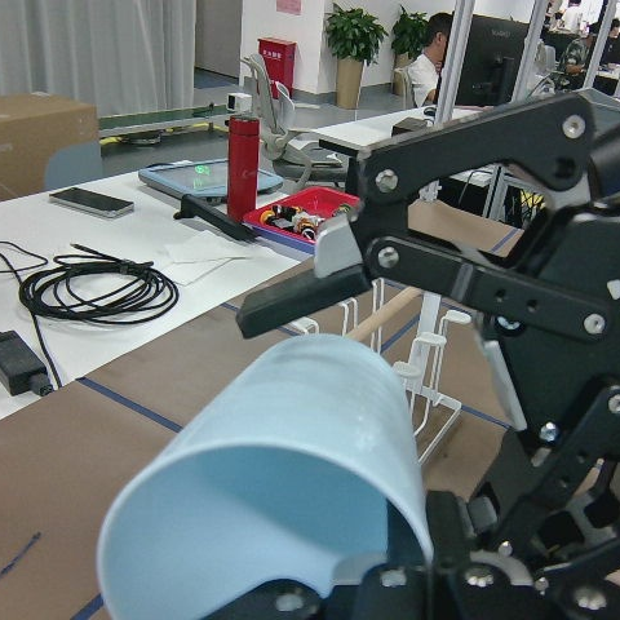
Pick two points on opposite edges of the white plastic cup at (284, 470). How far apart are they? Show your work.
True size ≈ 7.3 cm
Endpoints: (117, 498), (415, 449)
Size in the image = √((415 - 117)² + (498 - 449)²) = 302 px
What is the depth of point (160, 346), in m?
0.749
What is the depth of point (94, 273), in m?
1.027
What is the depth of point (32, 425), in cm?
59.8
